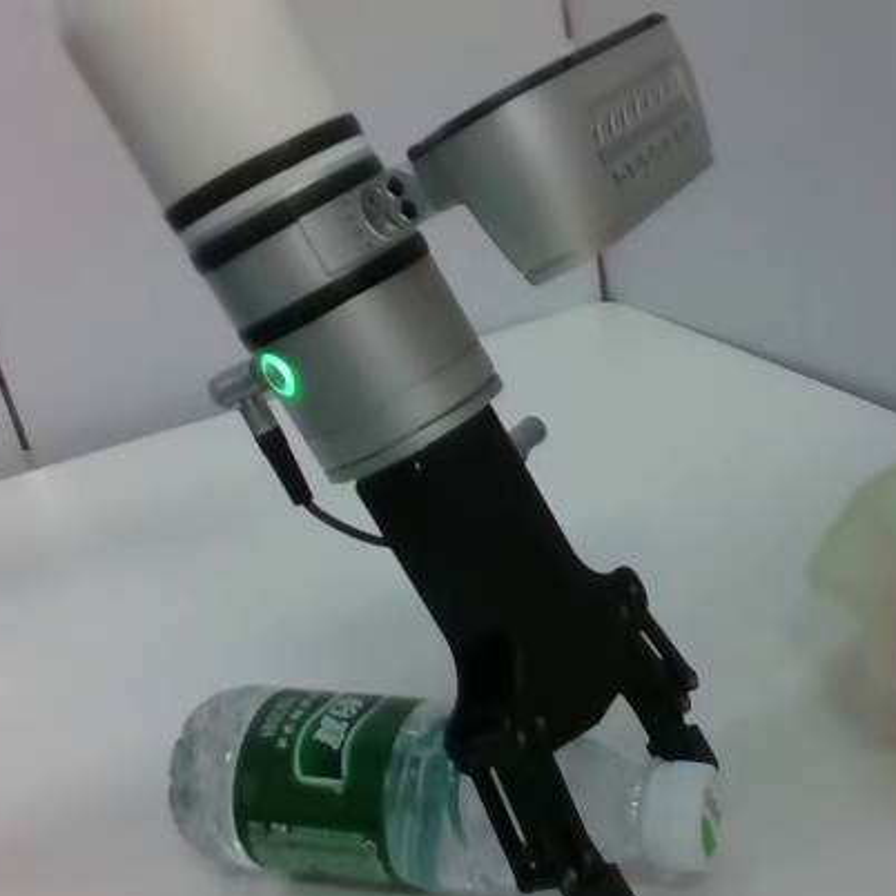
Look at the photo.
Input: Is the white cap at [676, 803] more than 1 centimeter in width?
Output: Yes.
